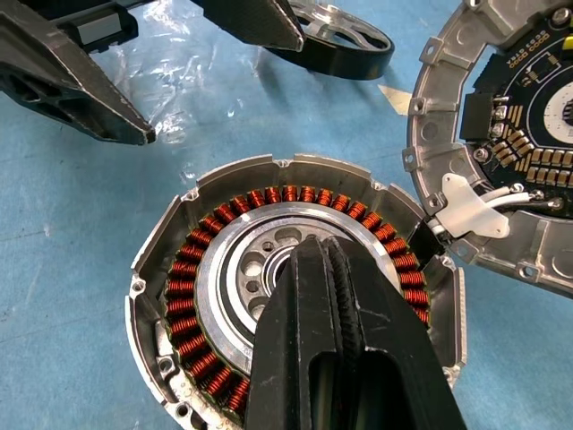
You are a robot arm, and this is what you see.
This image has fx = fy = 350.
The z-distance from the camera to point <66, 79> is 9 cm.
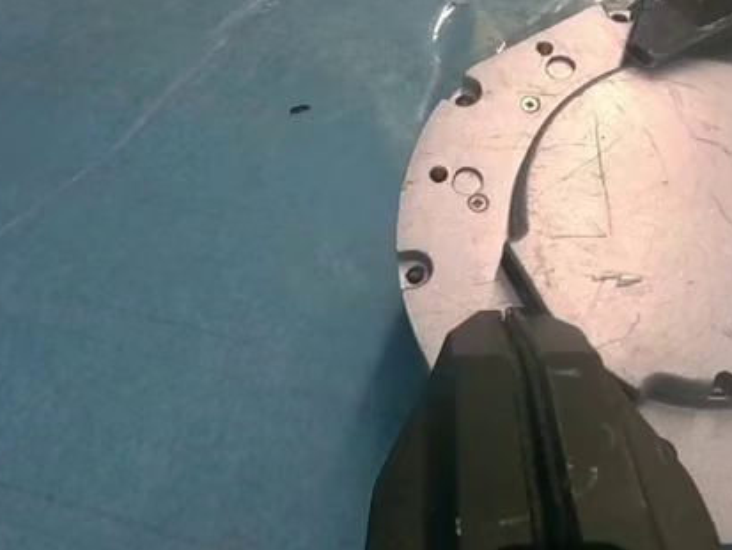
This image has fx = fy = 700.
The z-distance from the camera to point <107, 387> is 15 cm.
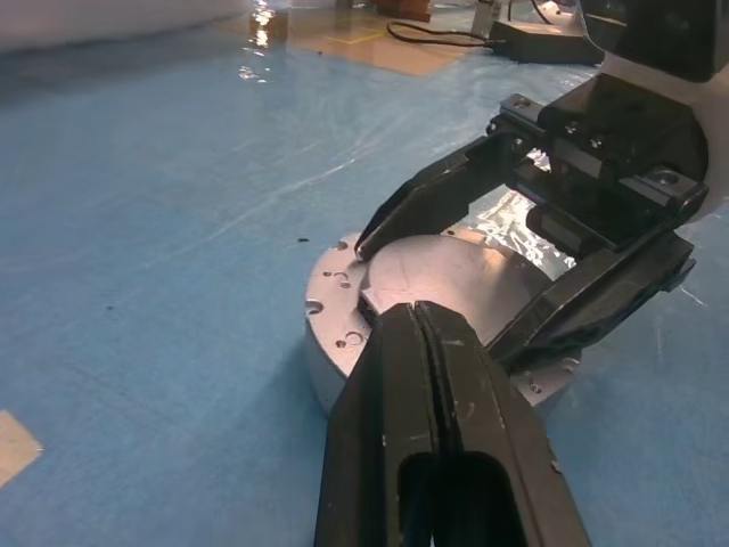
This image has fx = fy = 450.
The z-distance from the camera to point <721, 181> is 14 cm.
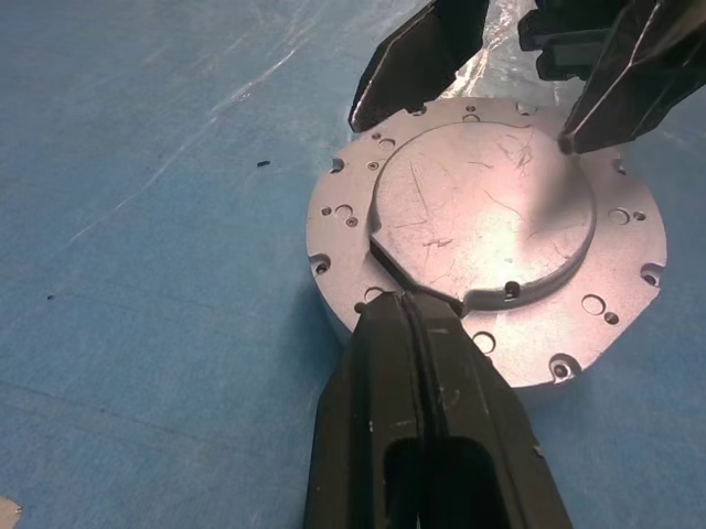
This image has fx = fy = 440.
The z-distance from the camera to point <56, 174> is 19 cm.
